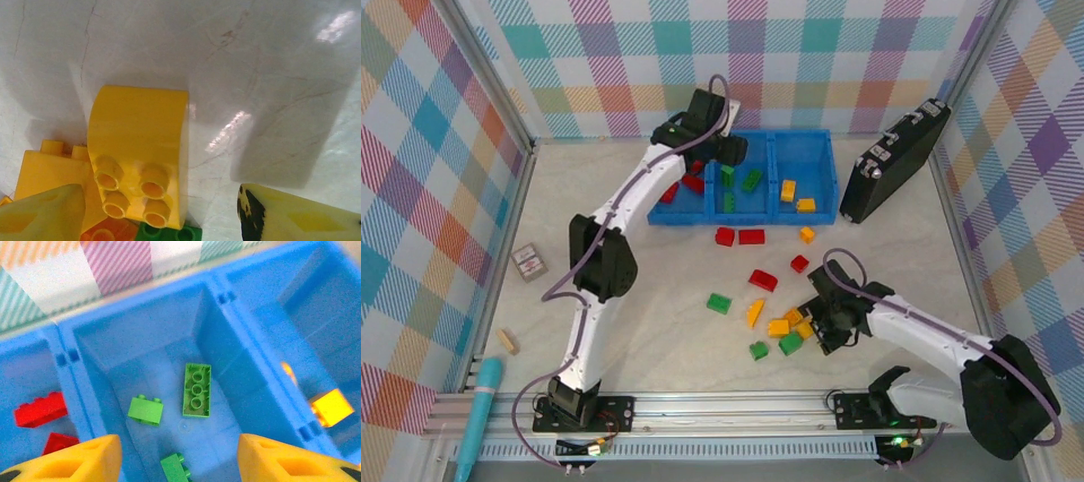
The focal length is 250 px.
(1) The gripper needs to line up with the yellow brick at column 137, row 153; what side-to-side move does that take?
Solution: left: 0.8 centimeters
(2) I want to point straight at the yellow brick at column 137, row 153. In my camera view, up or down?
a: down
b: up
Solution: b
